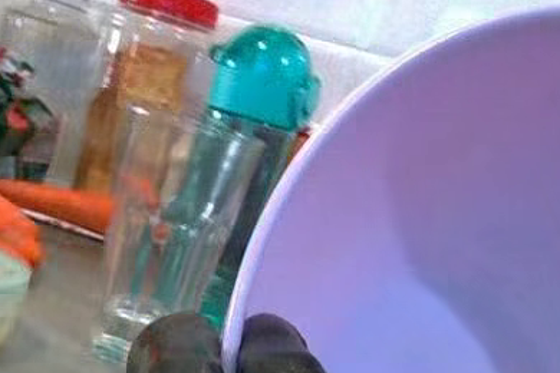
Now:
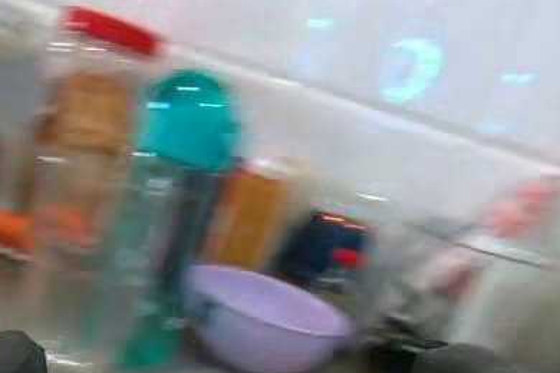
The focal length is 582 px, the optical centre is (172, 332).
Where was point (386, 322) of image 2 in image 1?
hidden
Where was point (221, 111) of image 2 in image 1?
[296, 67]
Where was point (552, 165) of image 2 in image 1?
out of view
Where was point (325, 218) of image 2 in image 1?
hidden
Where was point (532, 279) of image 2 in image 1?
out of view
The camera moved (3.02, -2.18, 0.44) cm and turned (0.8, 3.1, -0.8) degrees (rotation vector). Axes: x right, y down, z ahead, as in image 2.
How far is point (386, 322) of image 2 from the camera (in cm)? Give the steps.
In image 1: hidden, so can't triangulate
Depth by eye ≈ 56.5 cm
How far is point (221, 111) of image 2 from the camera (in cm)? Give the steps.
In image 1: (296, 67)
Lens distortion: small
Without the rotation = (296, 67) rotated by (-0.8, -3.1, 0.8) degrees = (266, 81)
Disparity in x = 266 - 221 = 45 px
Pixels from centre = 266 - 172 = 94 px
Depth = (focal length × move right - pixels from centre × move ahead) / disparity = (582 × 3.02 - 94 × 0.44) / 45 = (1757.64 - 41.36) / 45 = 1716.28 / 45 = 38.1 cm
